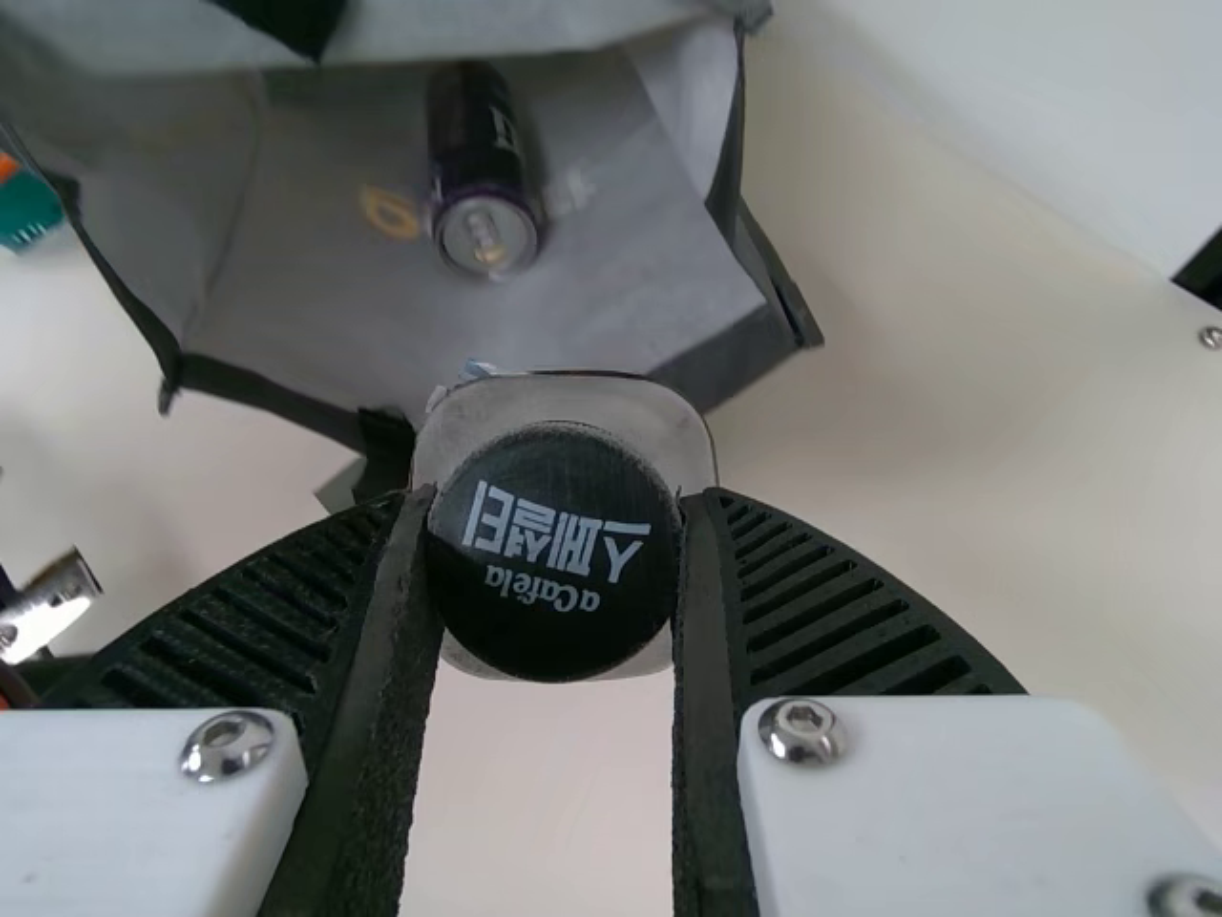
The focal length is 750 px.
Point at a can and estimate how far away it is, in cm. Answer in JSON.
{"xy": [485, 224], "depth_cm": 38.0}
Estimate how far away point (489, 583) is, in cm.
10.8
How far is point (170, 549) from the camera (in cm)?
42.5
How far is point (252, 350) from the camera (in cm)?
30.5
